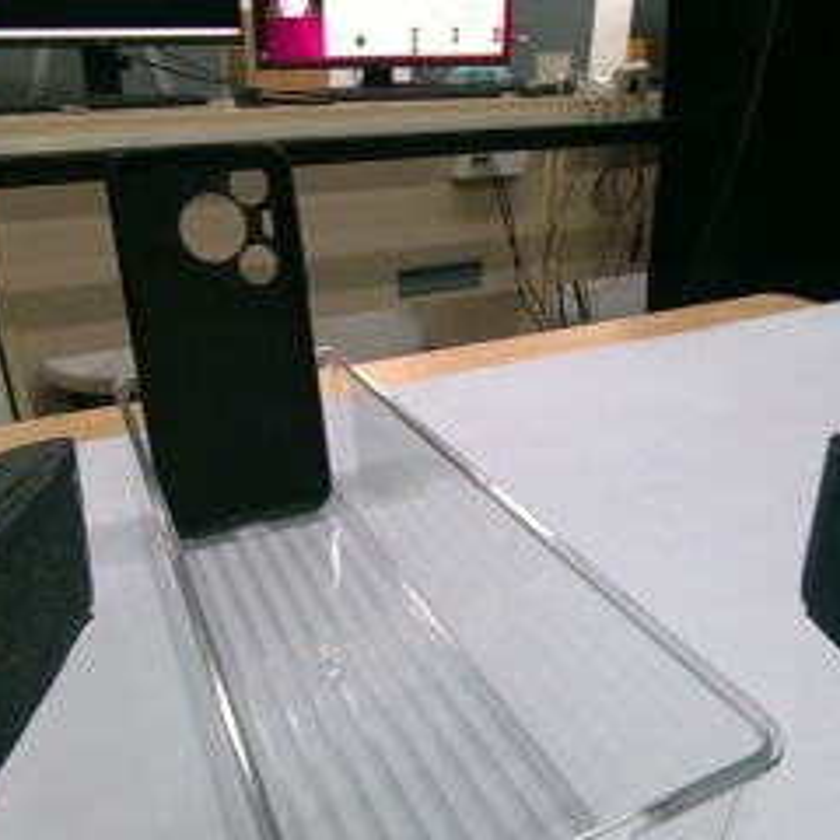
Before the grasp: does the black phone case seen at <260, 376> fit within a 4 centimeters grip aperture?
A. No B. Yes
A. No
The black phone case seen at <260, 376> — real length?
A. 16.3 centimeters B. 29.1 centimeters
A. 16.3 centimeters
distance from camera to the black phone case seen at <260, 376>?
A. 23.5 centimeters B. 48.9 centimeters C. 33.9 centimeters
C. 33.9 centimeters
